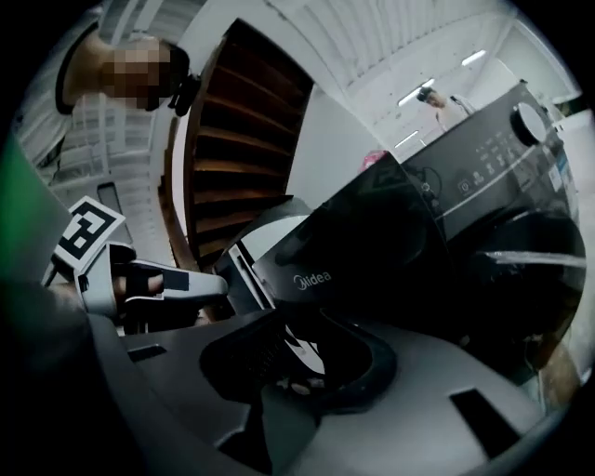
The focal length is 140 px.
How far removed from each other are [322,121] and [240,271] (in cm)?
196.4

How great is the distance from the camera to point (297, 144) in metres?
1.691

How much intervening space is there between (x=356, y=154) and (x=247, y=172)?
1.259m

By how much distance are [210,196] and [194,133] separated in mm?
571

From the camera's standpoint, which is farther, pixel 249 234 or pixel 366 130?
pixel 366 130

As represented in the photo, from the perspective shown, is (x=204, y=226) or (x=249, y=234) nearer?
(x=249, y=234)

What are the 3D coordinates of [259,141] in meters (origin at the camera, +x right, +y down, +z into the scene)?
(-0.445, -1.098, 1.334)

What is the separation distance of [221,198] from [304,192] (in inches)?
41.92

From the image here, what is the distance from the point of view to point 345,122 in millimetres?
1371

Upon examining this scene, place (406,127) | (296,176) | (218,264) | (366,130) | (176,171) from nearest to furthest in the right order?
(218,264) < (176,171) < (366,130) < (296,176) < (406,127)

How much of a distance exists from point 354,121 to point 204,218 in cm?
203.9

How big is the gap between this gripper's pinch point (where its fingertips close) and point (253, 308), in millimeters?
655

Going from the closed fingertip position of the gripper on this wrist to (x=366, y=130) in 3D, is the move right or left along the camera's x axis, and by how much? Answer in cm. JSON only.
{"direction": "right", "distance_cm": 78.9}

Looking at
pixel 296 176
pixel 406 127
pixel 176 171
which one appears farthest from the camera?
pixel 406 127

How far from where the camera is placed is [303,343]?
557 mm

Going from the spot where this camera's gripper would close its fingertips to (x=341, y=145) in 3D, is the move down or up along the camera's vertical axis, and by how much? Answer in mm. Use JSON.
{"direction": "up", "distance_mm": 1215}

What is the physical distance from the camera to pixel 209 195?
3.791 ft

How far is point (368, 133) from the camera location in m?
1.306

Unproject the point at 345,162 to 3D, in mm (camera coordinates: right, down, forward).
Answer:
(548, -951, 1524)

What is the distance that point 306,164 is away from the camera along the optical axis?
1731 mm

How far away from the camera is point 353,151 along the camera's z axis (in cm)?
144.5

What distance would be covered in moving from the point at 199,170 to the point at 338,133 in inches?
62.47

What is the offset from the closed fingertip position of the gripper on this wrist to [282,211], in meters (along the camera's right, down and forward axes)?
(-0.072, -0.181, 0.498)

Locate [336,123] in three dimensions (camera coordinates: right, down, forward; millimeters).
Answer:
(448, -1466, 1417)

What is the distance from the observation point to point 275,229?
571mm

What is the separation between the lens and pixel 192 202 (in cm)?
99.8

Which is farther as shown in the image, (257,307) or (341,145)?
(341,145)
